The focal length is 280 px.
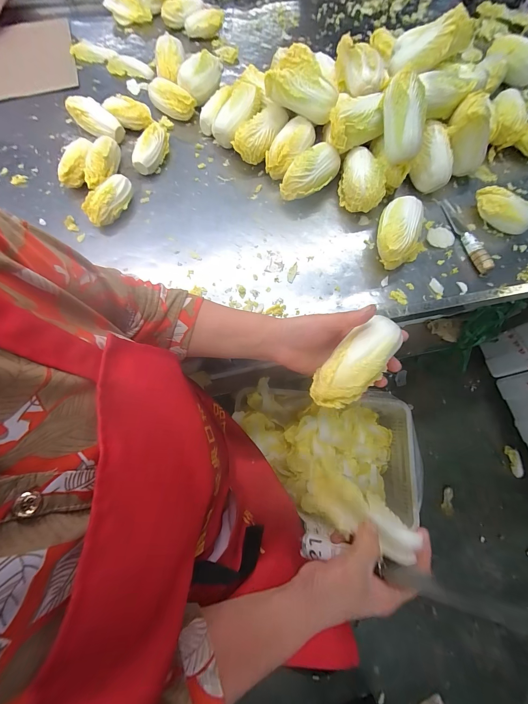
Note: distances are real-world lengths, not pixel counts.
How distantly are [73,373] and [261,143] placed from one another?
1.998 ft

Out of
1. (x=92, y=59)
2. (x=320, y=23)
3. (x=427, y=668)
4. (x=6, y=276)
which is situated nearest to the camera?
(x=6, y=276)

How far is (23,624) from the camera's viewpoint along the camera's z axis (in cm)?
13.8

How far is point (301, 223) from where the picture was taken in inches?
23.51

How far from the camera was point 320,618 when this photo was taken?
0.25 m

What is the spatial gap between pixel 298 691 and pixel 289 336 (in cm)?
133.2

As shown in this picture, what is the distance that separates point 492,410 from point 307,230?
4.159ft

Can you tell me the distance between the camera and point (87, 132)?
641 millimetres

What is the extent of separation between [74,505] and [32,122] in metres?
0.89

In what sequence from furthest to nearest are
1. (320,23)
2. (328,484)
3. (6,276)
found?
(320,23) → (328,484) → (6,276)

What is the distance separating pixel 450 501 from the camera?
117.4 centimetres

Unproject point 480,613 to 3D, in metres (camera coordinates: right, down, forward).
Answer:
(0.787, 0.949, 1.015)

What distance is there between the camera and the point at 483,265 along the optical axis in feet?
1.80

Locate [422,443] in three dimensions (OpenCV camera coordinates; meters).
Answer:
(0.702, 0.407, 1.240)

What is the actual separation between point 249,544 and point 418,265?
0.60 metres

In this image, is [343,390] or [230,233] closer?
[343,390]

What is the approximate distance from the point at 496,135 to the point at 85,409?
0.94m

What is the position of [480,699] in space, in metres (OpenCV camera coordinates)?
(0.719, 1.156, 0.929)

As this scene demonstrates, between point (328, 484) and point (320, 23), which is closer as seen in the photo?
point (328, 484)

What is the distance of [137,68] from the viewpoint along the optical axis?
2.246 feet

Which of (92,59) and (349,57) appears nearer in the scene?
(349,57)

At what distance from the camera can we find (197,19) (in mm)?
718

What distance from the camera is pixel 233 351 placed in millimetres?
341
